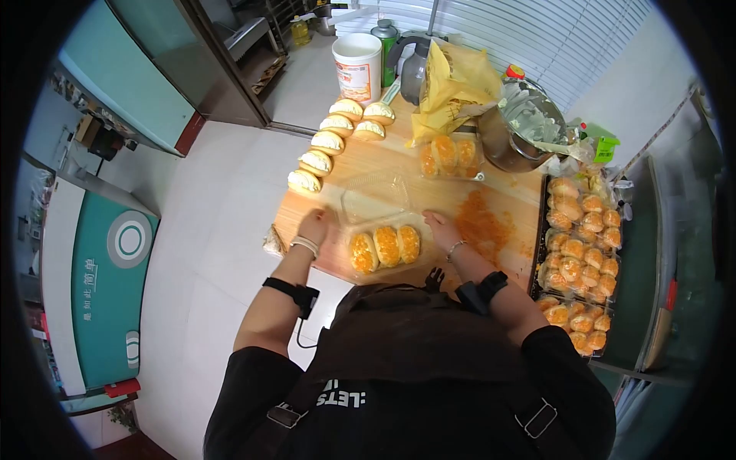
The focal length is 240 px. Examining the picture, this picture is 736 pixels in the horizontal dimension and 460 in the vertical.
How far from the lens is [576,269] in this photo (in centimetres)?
46.2

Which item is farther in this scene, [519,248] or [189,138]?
[189,138]

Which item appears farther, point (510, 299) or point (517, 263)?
point (517, 263)

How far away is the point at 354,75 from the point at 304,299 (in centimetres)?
55.4

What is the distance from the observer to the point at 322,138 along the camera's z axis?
0.603 metres

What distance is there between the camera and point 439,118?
0.533 metres

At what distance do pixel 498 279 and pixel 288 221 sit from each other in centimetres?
51.3

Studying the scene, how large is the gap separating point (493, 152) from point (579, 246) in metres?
0.376

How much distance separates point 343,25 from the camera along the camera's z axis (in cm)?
52.7

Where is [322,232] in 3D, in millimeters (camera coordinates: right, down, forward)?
(-109, 11, 496)

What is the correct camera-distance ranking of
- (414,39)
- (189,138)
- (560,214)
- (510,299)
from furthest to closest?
1. (189,138)
2. (560,214)
3. (414,39)
4. (510,299)

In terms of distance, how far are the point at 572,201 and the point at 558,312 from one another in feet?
1.047

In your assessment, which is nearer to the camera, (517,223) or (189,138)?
(517,223)

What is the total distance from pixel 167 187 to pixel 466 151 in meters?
2.142

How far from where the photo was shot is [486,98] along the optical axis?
15.98 inches

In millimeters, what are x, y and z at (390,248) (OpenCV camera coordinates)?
(39, 49, 535)

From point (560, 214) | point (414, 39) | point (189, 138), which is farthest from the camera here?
point (189, 138)

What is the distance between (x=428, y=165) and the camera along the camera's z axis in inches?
22.48

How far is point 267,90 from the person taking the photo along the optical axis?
151.4 centimetres

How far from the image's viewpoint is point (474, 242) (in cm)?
58.2

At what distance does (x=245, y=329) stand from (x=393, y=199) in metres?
0.457

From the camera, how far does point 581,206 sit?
1.901 ft

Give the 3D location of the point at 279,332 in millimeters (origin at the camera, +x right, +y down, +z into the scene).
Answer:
(-155, 175, 341)
